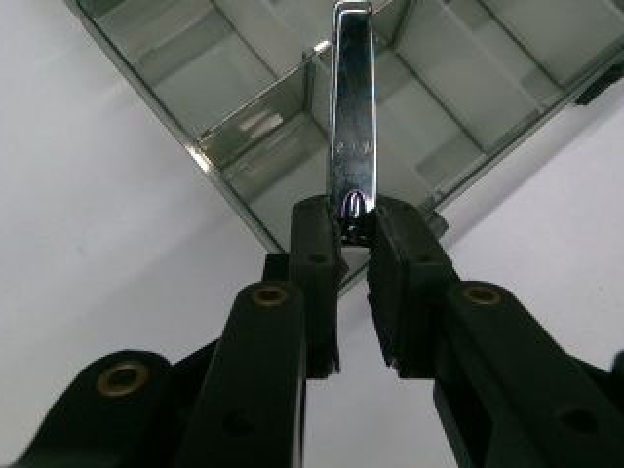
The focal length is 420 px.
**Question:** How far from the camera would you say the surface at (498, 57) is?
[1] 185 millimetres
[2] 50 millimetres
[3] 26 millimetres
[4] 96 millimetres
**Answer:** [1]

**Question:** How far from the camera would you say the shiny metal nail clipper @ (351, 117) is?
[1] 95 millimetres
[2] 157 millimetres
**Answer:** [1]

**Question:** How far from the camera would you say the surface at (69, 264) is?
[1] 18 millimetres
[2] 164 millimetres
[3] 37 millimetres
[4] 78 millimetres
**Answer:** [2]

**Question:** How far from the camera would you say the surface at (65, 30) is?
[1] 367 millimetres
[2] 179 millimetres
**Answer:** [2]

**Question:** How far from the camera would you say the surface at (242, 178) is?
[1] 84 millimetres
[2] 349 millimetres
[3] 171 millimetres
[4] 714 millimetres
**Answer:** [3]

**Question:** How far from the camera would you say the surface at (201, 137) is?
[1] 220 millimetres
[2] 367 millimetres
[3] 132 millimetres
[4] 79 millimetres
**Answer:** [3]

